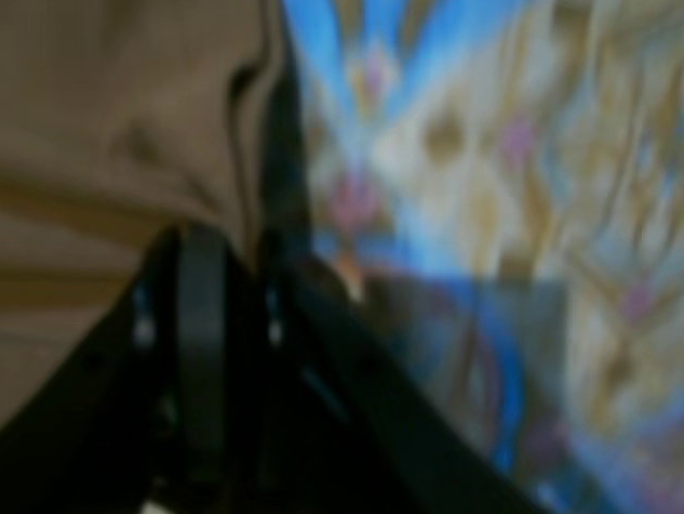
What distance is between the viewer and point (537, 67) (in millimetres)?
129

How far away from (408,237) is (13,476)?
0.092m

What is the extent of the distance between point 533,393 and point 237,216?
0.076m

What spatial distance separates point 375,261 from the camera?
12.9 cm

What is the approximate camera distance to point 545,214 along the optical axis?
0.436 feet

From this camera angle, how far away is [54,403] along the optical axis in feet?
0.221

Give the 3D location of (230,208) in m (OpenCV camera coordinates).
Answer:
(-0.022, -0.009, 0.114)

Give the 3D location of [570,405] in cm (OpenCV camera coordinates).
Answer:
(4.9, 3.3, 13.9)

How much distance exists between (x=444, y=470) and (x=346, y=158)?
0.075 meters

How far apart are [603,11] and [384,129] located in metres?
0.046

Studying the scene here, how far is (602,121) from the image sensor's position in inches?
5.21

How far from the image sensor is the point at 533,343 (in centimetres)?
13.6

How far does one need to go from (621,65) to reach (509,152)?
2.6 cm

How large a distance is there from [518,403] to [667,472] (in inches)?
1.51

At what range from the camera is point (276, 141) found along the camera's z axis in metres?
0.117

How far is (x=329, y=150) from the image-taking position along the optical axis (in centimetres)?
12.5

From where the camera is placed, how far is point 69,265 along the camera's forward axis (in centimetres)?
12.1

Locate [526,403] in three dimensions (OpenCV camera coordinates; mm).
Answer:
(39, 32, 138)
